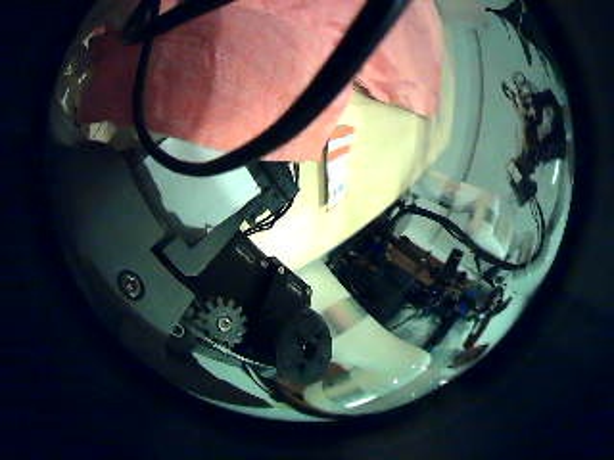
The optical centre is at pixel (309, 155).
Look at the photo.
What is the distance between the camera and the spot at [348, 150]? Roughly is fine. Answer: 154 mm
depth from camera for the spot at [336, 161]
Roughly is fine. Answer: 147 mm
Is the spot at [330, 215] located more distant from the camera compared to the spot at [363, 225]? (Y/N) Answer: N
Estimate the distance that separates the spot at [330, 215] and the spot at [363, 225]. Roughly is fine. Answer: 108 mm
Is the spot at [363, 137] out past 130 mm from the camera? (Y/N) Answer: Y
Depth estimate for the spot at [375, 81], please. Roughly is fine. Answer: 141 mm
